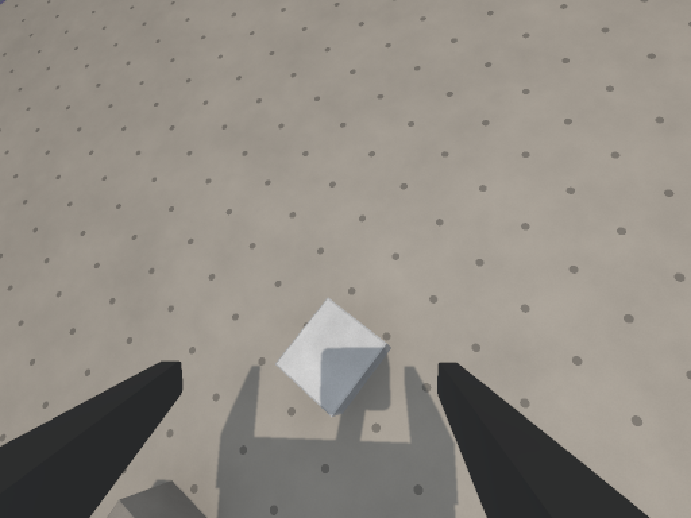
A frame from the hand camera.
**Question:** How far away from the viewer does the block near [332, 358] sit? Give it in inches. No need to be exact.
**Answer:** 9 inches

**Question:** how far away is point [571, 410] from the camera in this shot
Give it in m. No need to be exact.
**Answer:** 0.22 metres

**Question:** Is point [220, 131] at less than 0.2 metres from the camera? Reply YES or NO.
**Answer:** NO

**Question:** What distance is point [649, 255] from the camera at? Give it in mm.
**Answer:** 242 millimetres

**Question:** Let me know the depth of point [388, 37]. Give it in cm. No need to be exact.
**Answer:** 35 centimetres

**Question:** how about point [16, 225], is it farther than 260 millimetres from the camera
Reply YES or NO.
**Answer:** YES

